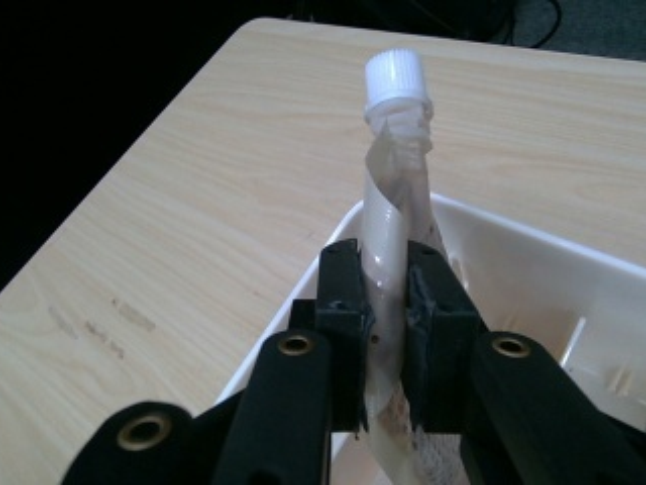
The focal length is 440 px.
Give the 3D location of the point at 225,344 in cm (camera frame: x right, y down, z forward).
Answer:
(-6.1, 6.4, 27.7)

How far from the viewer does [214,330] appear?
28.5cm

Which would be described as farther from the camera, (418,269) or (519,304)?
(519,304)

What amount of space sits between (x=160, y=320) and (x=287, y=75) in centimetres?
23.7

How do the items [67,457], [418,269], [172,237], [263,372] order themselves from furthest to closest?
[172,237], [67,457], [418,269], [263,372]

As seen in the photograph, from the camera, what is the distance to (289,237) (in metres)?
0.30

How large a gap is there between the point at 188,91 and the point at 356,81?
6.92 inches

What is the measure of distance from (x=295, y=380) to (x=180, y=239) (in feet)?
0.96

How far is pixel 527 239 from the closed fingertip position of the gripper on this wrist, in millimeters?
76

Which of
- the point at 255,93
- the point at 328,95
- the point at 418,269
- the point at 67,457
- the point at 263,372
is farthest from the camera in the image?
the point at 255,93

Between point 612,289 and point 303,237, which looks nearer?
point 612,289

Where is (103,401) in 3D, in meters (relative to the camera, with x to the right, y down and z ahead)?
(-0.141, 0.102, 0.285)

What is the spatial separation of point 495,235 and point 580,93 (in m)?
0.19

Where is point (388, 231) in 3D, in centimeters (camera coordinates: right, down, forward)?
(1.4, -0.2, 9.1)

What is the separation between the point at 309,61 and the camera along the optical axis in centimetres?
39.4

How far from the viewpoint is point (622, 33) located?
1.17 metres

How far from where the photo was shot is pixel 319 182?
1.045 ft

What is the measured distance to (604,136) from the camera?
10.39 inches

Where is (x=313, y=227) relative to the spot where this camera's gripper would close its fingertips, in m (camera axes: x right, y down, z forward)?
(-0.017, -0.017, 0.188)

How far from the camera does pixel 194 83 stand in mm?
437

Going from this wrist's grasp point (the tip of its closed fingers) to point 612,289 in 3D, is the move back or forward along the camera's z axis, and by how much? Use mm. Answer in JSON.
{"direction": "forward", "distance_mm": 35}

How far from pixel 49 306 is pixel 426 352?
0.36m

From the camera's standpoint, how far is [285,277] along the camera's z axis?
0.29m

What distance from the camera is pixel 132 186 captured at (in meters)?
0.39

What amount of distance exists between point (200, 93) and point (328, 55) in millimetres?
129

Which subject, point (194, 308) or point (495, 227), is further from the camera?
point (194, 308)

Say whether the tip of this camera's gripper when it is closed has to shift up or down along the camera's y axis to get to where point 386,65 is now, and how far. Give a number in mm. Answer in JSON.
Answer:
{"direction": "up", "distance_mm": 54}
